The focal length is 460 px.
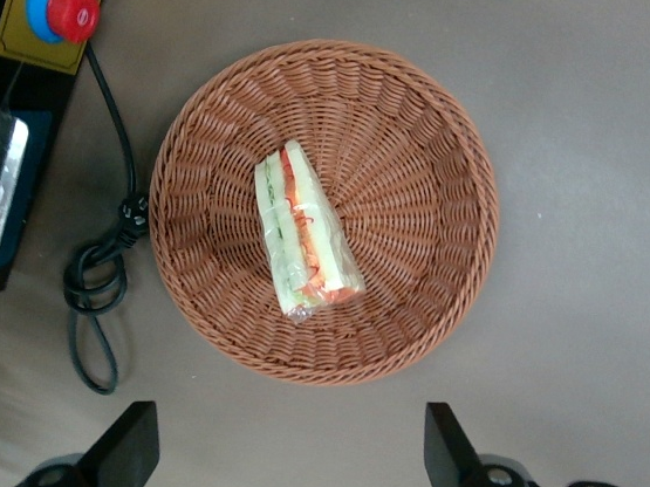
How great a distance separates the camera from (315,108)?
0.402 metres

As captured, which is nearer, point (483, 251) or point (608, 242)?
point (483, 251)

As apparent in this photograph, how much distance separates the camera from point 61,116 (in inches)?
16.70

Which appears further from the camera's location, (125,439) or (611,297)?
(611,297)

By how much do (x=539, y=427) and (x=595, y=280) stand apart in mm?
167

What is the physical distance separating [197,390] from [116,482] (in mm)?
388

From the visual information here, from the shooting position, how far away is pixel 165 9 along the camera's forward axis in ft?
1.341

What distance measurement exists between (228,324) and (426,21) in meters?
0.322

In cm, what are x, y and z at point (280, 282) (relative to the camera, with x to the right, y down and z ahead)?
(-3.2, 2.8, 32.6)

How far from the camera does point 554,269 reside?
0.433 meters

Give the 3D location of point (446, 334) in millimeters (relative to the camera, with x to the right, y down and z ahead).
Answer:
(106, 79, 391)

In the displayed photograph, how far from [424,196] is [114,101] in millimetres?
299

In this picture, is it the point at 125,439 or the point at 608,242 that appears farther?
the point at 608,242

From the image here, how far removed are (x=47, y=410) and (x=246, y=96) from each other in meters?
0.411

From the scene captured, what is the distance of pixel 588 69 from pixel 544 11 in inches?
2.49

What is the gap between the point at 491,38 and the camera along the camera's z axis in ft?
1.300

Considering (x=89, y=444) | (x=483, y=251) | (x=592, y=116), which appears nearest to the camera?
(x=483, y=251)

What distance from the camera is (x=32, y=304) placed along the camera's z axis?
475mm

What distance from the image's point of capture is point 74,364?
478 mm

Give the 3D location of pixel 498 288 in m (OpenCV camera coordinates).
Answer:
(0.169, 0.044, 0.440)

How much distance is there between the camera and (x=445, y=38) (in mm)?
398

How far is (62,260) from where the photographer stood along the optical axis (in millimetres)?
462

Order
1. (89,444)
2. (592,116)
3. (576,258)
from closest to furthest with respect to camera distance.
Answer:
(592,116) < (576,258) < (89,444)
